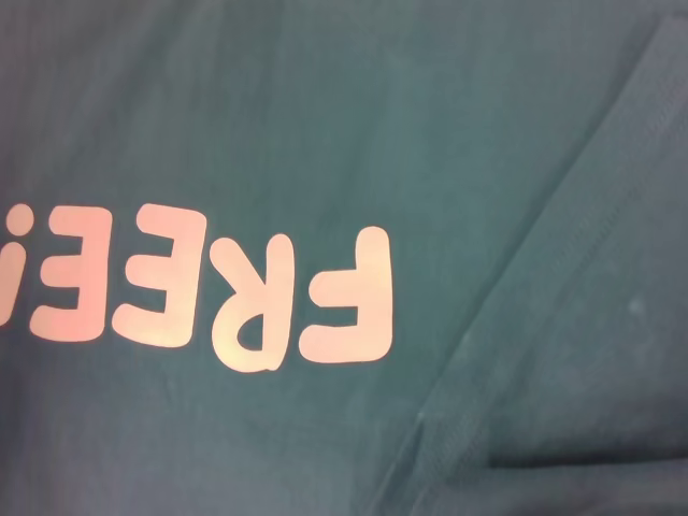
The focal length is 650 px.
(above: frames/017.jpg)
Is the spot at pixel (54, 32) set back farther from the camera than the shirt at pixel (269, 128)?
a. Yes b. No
a
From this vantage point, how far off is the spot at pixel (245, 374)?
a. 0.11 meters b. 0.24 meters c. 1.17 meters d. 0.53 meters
b
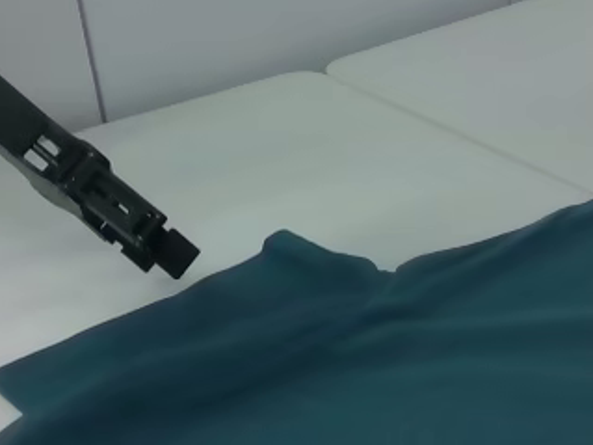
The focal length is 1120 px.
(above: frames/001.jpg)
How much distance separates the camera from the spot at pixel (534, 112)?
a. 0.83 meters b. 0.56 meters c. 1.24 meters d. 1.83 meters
a
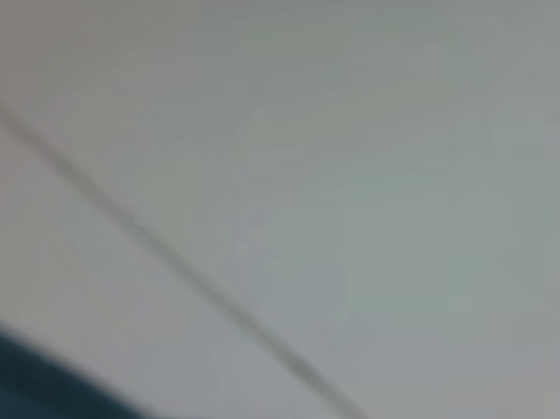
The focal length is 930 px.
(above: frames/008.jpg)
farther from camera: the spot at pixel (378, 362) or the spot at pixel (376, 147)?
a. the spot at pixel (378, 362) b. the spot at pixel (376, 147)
b
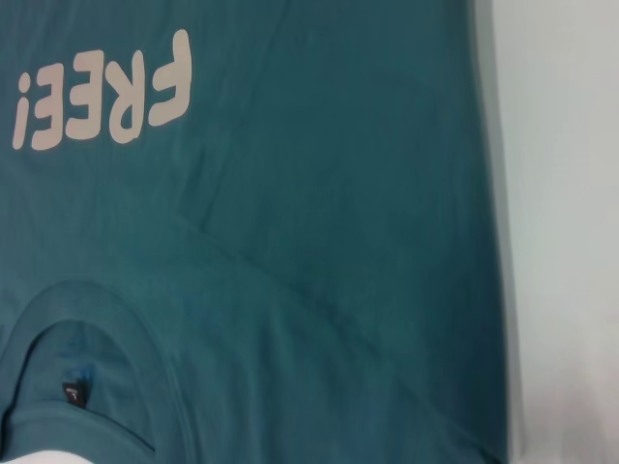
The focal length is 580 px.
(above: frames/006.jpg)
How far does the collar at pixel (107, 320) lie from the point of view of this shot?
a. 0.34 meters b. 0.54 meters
a
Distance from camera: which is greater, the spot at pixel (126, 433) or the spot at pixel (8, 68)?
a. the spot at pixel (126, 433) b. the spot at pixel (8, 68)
b
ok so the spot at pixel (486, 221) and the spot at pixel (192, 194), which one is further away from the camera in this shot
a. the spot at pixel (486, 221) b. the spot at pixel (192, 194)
b
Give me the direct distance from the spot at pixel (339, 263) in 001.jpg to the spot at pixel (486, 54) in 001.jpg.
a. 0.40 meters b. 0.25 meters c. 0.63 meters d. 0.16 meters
a
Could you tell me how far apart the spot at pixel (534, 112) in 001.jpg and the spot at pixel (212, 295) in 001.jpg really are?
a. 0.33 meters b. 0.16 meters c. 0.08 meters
a
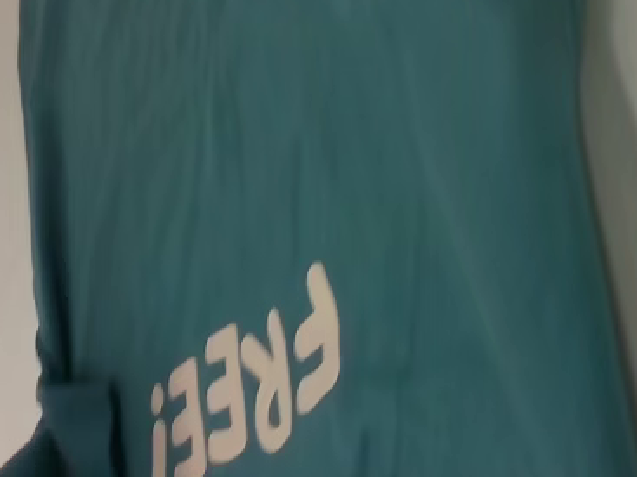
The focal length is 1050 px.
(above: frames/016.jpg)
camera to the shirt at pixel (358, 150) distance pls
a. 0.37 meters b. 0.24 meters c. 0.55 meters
a
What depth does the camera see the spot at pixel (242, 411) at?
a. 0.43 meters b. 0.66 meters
a
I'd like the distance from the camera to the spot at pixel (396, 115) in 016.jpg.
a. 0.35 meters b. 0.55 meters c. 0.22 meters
a
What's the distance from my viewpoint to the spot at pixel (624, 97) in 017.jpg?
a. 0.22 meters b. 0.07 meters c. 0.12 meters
a
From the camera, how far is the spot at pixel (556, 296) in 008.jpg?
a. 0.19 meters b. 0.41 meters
b
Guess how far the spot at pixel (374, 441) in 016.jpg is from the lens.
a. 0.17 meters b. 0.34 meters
b
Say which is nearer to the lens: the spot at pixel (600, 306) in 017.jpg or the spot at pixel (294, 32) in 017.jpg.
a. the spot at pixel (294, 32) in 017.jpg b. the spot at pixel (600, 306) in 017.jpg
b
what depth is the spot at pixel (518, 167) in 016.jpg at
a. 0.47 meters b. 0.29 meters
b
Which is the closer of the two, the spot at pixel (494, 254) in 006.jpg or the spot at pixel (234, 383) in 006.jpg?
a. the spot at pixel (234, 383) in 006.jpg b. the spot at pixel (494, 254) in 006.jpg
b
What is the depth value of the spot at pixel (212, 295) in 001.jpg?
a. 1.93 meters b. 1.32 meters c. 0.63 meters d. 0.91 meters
c
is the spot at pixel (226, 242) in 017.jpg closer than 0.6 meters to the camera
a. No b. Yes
b
